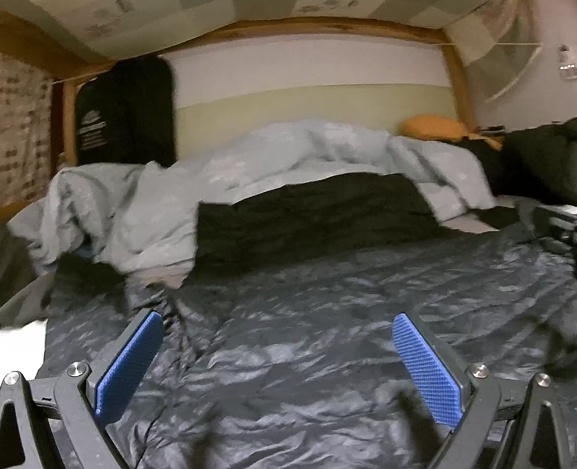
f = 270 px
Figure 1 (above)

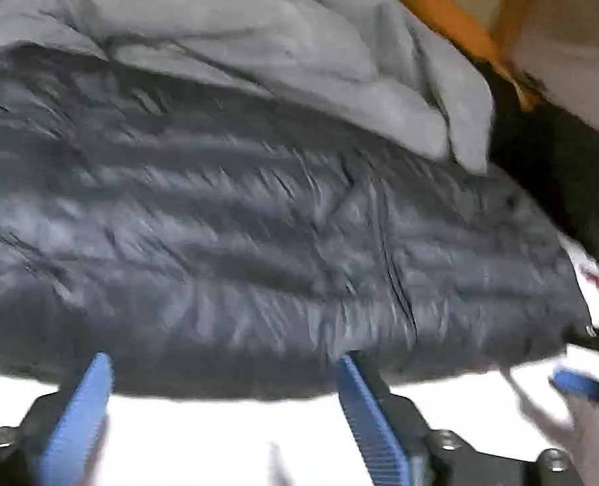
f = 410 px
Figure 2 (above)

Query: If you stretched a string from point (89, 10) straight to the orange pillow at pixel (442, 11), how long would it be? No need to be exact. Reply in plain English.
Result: ~97 cm
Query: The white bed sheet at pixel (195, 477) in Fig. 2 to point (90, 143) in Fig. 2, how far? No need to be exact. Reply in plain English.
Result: approx 16 cm
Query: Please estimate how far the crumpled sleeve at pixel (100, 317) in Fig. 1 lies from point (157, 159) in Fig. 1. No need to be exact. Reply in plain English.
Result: approx 90 cm
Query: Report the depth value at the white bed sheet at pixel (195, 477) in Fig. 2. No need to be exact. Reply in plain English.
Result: 13 cm.
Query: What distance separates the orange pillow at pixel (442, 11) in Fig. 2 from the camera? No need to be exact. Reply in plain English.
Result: The camera is 98 cm from the orange pillow at pixel (442, 11) in Fig. 2.
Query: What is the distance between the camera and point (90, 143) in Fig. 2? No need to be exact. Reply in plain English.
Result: Somewhere near 17 cm.
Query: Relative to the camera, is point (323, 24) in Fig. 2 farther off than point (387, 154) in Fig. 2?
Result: Yes
